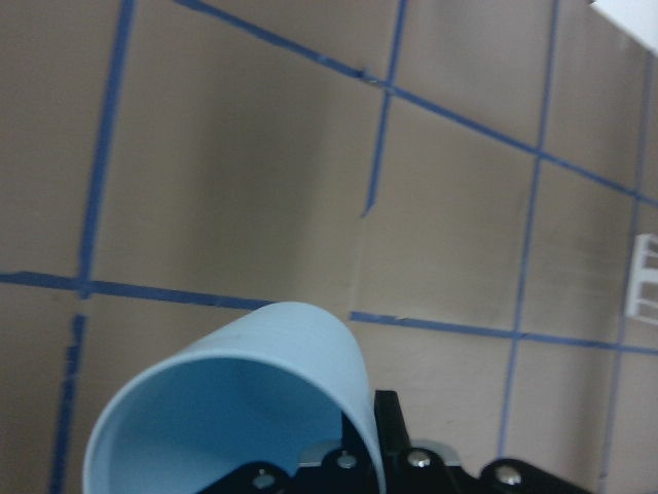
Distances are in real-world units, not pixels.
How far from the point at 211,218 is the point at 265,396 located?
8.81 inches

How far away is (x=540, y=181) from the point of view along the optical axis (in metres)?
0.638

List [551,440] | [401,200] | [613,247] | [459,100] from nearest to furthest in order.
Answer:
[401,200] → [459,100] → [551,440] → [613,247]

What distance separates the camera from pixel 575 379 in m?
0.711

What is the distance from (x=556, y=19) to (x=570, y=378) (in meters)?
0.505

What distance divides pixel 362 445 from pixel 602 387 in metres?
0.774

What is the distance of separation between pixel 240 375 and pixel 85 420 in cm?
22.6

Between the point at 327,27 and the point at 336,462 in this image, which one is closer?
the point at 336,462

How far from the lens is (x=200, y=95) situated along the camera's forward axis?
1.305 feet

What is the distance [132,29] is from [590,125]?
2.041ft

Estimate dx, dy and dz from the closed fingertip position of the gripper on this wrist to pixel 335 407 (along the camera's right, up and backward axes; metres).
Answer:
(-0.011, -0.013, -0.051)

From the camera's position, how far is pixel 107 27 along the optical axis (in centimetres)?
35.8

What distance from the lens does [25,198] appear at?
1.108 ft

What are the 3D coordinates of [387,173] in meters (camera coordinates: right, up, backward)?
(0.058, 0.080, -0.504)

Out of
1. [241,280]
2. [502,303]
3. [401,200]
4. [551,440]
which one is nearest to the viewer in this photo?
[241,280]

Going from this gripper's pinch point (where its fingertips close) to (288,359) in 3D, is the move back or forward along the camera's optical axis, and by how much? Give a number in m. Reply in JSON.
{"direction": "back", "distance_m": 0.033}

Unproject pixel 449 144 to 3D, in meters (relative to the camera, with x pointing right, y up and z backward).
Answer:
(0.136, 0.120, -0.549)

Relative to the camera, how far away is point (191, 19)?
1.280 feet

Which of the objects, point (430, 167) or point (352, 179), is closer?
point (352, 179)

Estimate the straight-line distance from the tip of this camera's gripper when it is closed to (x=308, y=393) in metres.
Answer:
0.066

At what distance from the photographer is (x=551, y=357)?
2.224 ft

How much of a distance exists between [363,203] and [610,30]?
1.693 ft

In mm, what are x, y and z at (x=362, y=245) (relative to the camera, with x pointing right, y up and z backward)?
(32, 4, -492)

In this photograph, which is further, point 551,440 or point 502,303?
point 551,440

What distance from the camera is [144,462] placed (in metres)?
0.150

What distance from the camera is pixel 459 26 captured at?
1.786ft

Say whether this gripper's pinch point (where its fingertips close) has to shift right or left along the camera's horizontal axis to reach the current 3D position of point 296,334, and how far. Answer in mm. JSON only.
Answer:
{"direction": "left", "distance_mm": 24}
